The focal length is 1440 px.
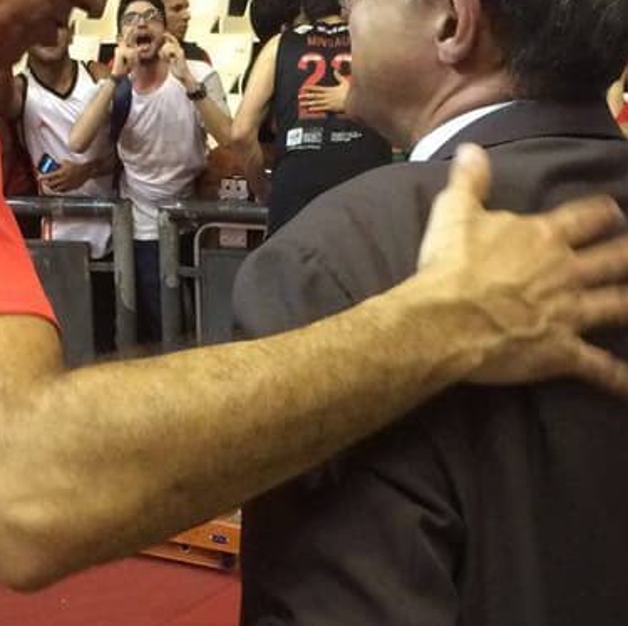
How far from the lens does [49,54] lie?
5.39m

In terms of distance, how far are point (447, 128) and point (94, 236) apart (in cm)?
430

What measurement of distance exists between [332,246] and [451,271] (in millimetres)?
106

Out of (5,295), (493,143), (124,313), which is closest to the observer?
(5,295)

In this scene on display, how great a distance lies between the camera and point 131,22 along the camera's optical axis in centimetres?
512

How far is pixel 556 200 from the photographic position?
44.8 inches

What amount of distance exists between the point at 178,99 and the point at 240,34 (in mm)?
3939

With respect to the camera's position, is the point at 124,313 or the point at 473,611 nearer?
the point at 473,611

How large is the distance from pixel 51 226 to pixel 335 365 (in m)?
4.56

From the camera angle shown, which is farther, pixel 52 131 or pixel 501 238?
pixel 52 131

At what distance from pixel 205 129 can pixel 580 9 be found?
4.36 metres

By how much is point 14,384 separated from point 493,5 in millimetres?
502

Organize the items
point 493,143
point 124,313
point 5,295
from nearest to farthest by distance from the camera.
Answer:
point 5,295 < point 493,143 < point 124,313

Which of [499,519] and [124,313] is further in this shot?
[124,313]

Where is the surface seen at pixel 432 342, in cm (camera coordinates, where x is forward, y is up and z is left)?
(103, -2, -8)

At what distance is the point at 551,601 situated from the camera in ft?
3.66

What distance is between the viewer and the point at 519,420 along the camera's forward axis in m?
1.10

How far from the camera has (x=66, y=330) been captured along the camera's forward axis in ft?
17.1

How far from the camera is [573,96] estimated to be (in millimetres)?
1183

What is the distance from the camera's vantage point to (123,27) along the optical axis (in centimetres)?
530

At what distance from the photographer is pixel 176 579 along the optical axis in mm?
4561

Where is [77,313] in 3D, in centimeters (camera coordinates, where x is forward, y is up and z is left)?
(527, 0, 87)

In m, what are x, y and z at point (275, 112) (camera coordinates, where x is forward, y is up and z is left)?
(4.63, 0.65, 0.12)
